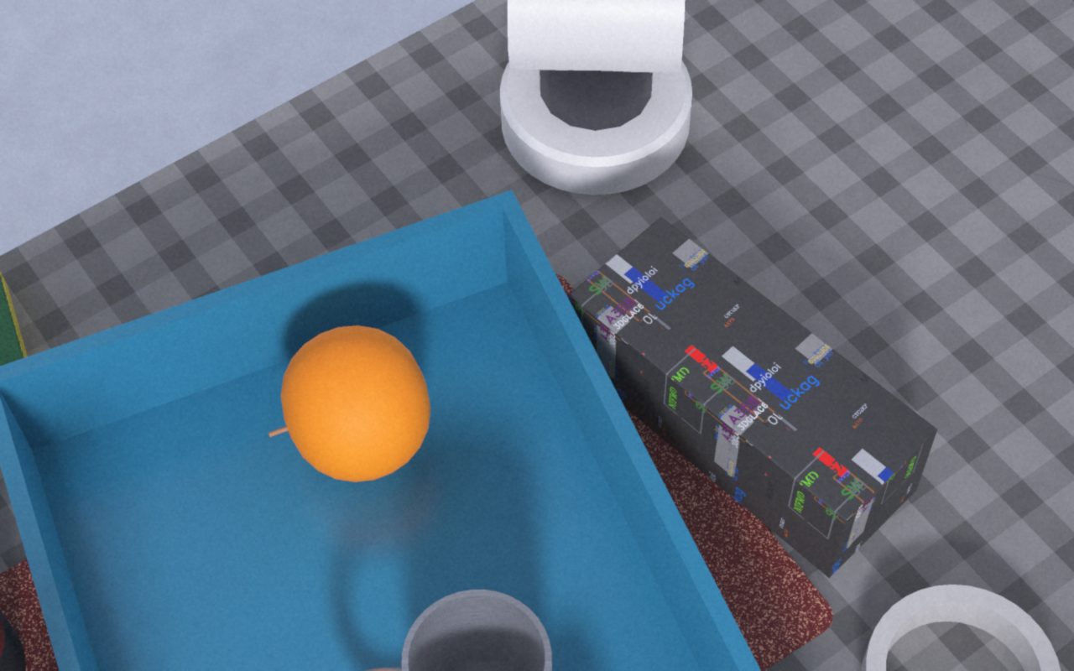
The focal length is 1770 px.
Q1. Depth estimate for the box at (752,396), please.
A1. 35.5 in from the camera.

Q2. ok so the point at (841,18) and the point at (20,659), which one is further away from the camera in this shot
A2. The point at (841,18) is the farther one.

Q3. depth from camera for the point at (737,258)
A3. The camera is 40.7 in from the point at (737,258).

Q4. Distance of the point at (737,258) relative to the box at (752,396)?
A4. About 6.0 in apart.

